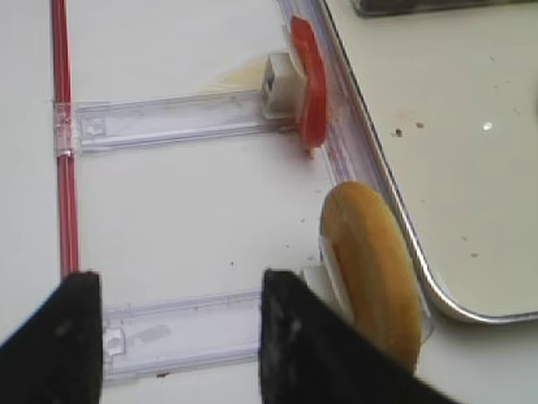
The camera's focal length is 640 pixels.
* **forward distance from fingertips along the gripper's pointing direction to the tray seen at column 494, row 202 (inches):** 9
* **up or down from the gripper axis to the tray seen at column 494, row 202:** down
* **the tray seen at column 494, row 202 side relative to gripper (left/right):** right
